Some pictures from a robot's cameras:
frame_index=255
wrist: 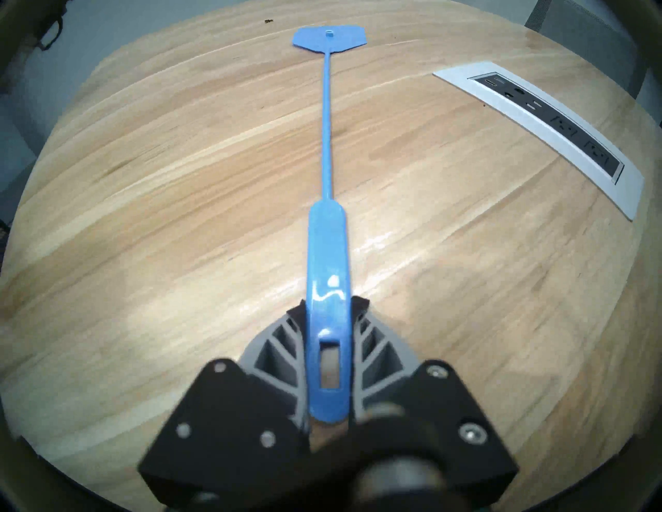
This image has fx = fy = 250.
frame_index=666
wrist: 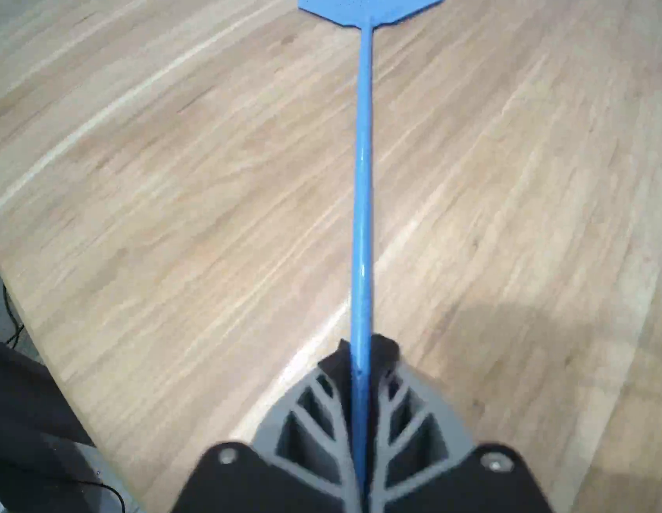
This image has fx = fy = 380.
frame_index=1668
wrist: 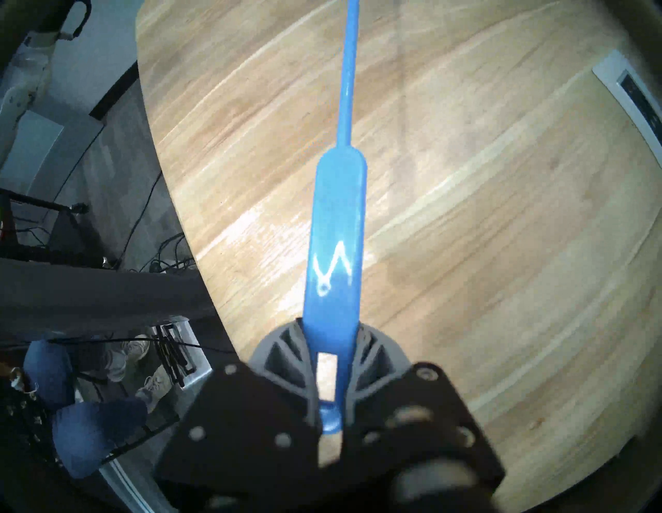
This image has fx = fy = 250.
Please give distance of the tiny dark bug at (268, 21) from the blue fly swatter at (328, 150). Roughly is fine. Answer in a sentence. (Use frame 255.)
From the tiny dark bug at (268, 21) to the blue fly swatter at (328, 150) it is 18 inches.
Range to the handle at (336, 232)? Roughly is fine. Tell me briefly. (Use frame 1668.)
The handle at (336, 232) is at a depth of 4 inches.
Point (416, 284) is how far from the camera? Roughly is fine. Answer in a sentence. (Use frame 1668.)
Seen from the camera, point (416, 284) lies at a depth of 8 inches.
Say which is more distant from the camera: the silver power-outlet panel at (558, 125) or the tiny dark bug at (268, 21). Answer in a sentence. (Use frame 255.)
Of the two, the silver power-outlet panel at (558, 125) and the tiny dark bug at (268, 21), the farther is the tiny dark bug.
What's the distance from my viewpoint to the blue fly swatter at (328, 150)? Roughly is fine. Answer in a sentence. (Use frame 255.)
The blue fly swatter at (328, 150) lies at roughly 7 inches from the camera.
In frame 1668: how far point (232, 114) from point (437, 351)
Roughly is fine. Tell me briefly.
Point (232, 114) and point (437, 351) are 13 inches apart.
